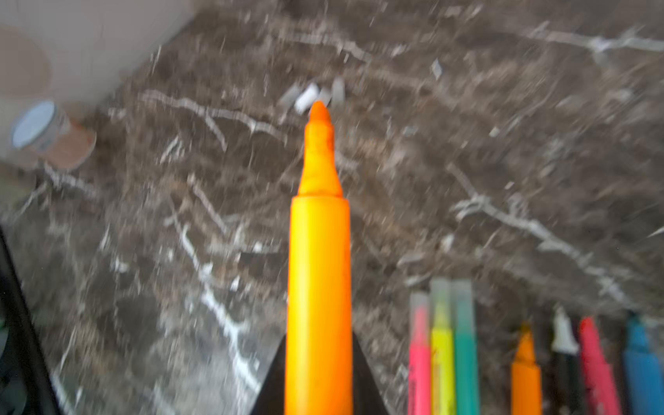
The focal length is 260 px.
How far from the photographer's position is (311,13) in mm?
415

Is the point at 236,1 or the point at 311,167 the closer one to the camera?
the point at 311,167

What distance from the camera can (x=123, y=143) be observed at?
0.39 m

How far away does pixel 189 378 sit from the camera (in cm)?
23.8

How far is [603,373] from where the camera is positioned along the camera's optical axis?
179 millimetres

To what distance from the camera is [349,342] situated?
63 millimetres

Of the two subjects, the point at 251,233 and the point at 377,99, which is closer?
the point at 251,233

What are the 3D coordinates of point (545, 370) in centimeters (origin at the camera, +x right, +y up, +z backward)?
(14.7, -10.5, -19.6)

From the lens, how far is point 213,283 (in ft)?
0.88

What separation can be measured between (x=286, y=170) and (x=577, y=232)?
10.66 inches

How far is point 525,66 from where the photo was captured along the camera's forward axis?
296 mm

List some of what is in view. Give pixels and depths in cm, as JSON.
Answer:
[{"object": "orange pen", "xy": [317, 272], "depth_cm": 6.2}]

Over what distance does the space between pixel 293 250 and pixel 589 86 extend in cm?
35.9

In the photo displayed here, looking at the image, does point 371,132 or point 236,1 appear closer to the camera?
point 371,132

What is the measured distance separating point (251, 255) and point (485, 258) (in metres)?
0.22

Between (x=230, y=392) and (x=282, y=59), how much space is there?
388 millimetres

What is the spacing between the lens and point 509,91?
11.34 inches

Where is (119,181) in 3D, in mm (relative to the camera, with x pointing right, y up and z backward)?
(-301, 34, -354)
